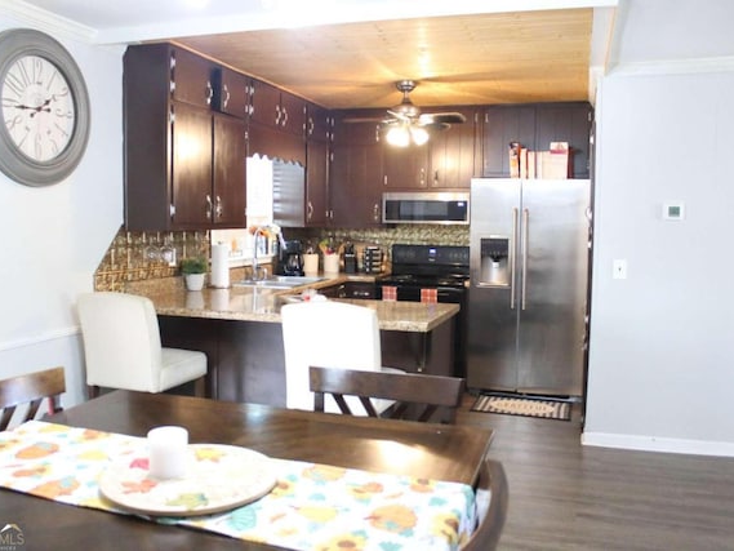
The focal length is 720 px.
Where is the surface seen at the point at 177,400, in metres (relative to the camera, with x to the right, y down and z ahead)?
(-0.60, 0.39, 2.24)

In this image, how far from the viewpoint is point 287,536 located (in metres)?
1.31

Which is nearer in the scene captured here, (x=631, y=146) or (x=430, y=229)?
(x=631, y=146)

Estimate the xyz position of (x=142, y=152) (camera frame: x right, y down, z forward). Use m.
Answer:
(-1.26, -0.69, 4.00)

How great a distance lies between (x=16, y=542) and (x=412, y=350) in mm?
2473

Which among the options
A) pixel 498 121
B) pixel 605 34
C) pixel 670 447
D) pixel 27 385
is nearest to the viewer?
pixel 27 385

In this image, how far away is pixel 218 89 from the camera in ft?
14.4

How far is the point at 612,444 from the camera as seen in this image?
4.28 metres

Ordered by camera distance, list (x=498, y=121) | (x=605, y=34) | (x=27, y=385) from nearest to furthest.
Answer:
(x=27, y=385), (x=605, y=34), (x=498, y=121)

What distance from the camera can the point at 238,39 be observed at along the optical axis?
150 inches

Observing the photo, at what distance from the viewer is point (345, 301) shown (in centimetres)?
390

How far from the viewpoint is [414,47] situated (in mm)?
3964

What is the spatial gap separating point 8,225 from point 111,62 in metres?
1.16

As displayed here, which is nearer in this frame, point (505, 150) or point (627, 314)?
point (627, 314)

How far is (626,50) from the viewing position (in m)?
3.93

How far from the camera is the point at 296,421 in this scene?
2.03m

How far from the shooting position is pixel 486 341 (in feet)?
18.4

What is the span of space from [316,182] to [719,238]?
3.20 m

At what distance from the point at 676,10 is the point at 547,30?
1.95 feet

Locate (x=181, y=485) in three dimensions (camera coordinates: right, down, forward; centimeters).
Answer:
(-39, 44, 151)

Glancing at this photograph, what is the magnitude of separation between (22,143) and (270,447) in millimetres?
2313

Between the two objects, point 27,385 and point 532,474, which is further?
point 532,474

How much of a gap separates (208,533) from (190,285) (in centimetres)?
351
